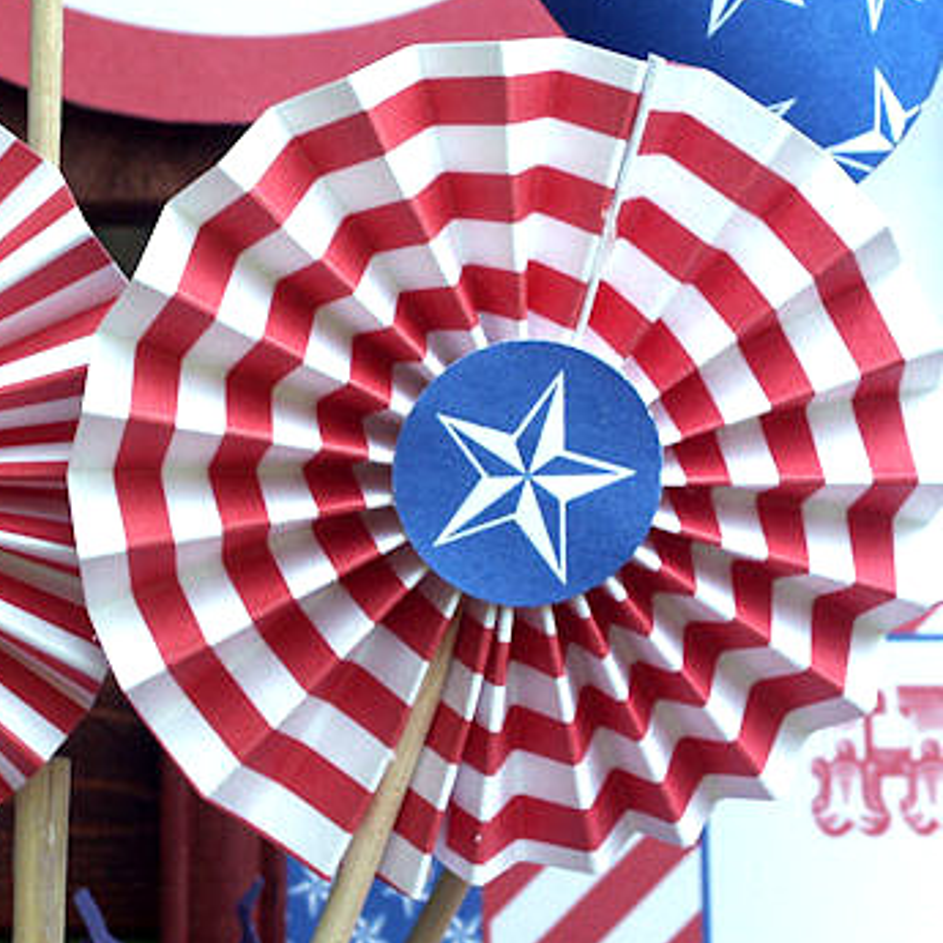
(1) Looking at the blue circle medallion at pixel <528, 471>, how wide is it? A rough figure will do. Tell me briefly.
Solution: It's about 5 cm across.
(2) Estimate depth: the blue circle medallion at pixel <528, 471>. A rough figure will do. Tell me briefly.
Solution: Estimated at 59 cm.
